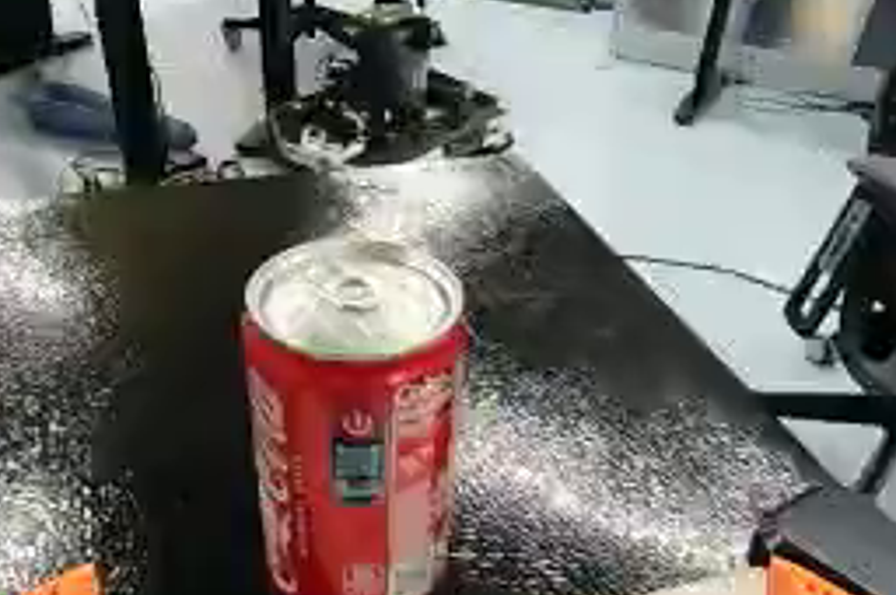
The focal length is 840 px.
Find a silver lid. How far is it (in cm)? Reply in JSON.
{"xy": [341, 299], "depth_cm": 20.3}
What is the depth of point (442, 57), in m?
3.337
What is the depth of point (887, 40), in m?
2.929
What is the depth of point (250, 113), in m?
2.670
